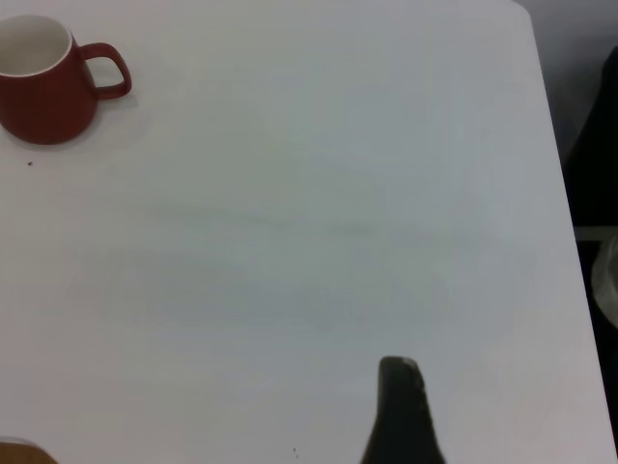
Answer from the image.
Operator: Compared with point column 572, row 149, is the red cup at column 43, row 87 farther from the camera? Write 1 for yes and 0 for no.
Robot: 0
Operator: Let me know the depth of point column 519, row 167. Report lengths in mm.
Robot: 582 millimeters
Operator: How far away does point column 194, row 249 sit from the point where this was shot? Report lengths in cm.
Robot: 51.5 centimeters
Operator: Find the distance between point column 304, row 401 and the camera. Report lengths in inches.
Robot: 17.9 inches
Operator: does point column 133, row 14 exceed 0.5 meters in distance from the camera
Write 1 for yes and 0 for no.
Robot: 1
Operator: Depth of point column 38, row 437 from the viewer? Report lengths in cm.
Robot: 43.0 centimeters
